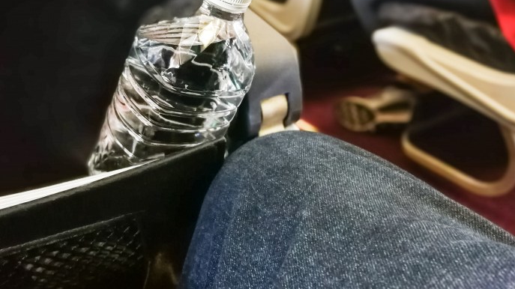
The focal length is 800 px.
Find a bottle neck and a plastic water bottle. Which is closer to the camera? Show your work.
Bottle neck: pixel (218, 12), depth ≈ 40.8 cm
Plastic water bottle: pixel (181, 76), depth ≈ 44.9 cm
Compare the depths: 40.8 < 44.9
Answer: bottle neck
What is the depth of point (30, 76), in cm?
39.2
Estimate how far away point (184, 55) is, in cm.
43.8
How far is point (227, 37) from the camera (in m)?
0.430
